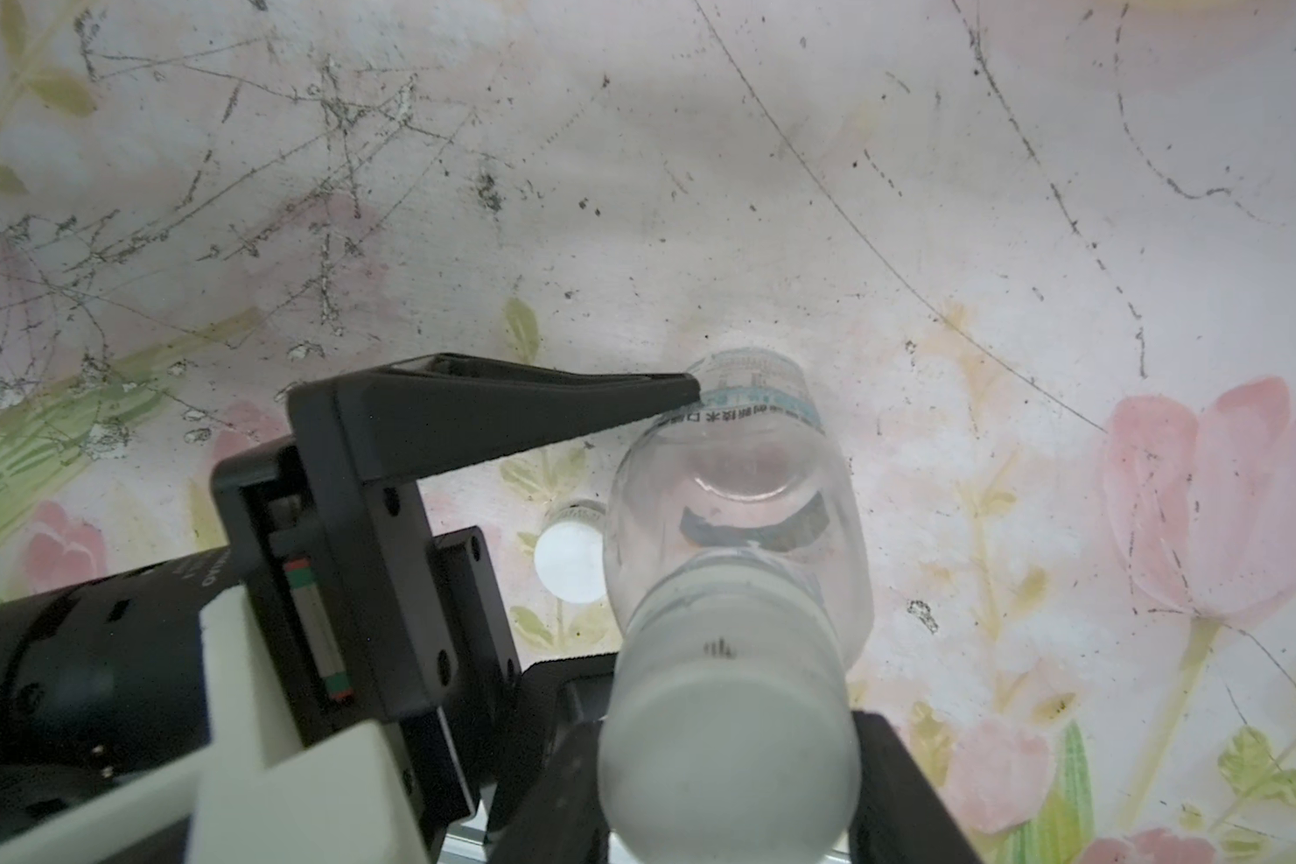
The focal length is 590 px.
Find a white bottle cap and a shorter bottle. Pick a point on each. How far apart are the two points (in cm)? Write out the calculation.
White bottle cap: pixel (727, 755), depth ≈ 8.3 cm
Shorter bottle: pixel (698, 703), depth ≈ 8.2 cm
Offset across the image ≈ 0.8 cm
Depth offset = 8.3 - 8.2 = 0.1 cm
Straight-line distance = sqrt(offset across the image^2 + depth offset^2) = sqrt(0.8^2 + 0.1^2) = 0.8 cm
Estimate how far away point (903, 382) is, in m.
0.244
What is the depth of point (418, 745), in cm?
13.9
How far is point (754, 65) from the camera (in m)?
0.220
